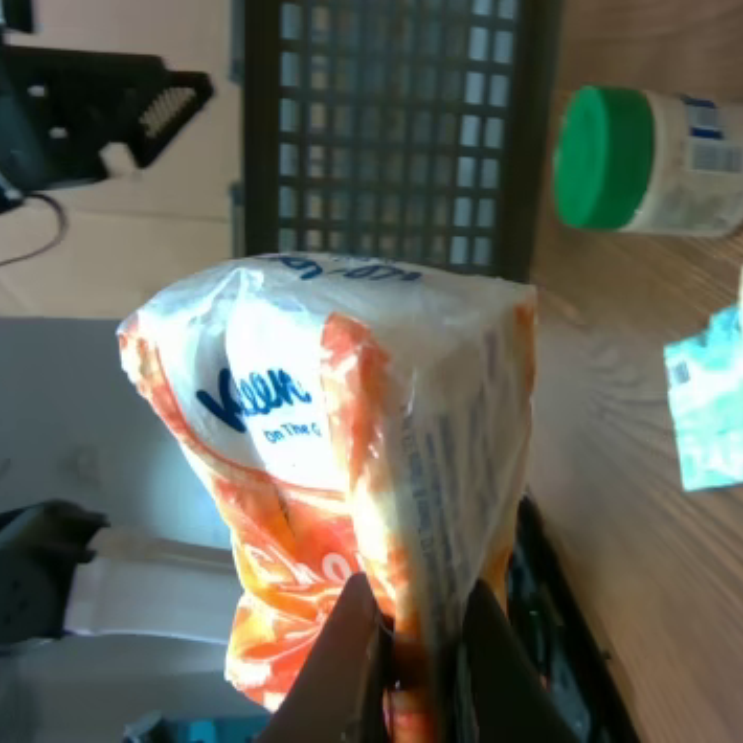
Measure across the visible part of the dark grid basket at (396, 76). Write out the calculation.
Actual span ≈ 26.5 cm
Opposite edges: (246, 110), (544, 135)
Span in the image = sqrt((544 - 246)^2 + (135 - 110)^2) = 299 px
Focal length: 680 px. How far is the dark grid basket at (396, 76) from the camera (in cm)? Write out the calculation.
Depth = focal length * actual span / span in the image = 680 * 26.5 / 299 = 60.3 cm
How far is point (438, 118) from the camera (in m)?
0.594
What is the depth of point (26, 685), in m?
3.111
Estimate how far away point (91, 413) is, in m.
3.198
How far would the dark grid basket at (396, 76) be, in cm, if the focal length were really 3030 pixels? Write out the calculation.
Depth = focal length * actual span / span in the image = 3030 * 26.5 / 299 = 268.5 cm
